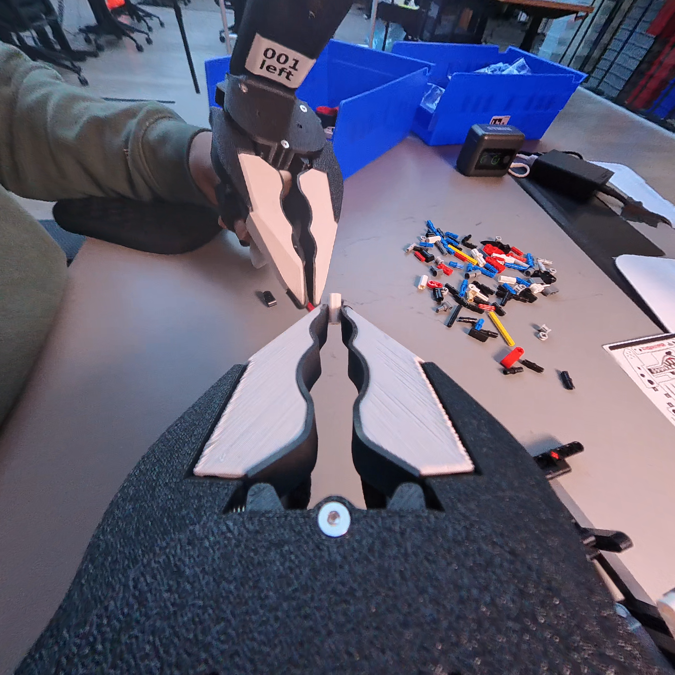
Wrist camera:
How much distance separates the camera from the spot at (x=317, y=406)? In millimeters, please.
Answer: From where the picture was taken, the spot at (x=317, y=406) is about 211 mm away.
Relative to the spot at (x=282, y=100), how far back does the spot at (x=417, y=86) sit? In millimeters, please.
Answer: From the camera, the spot at (x=417, y=86) is more distant than the spot at (x=282, y=100) by 236 mm.
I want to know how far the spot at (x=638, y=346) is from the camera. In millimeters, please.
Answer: The spot at (x=638, y=346) appears at a camera distance of 266 mm.
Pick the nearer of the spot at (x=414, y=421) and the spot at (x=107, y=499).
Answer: Of the spot at (x=414, y=421) and the spot at (x=107, y=499), the camera is closer to the spot at (x=414, y=421).
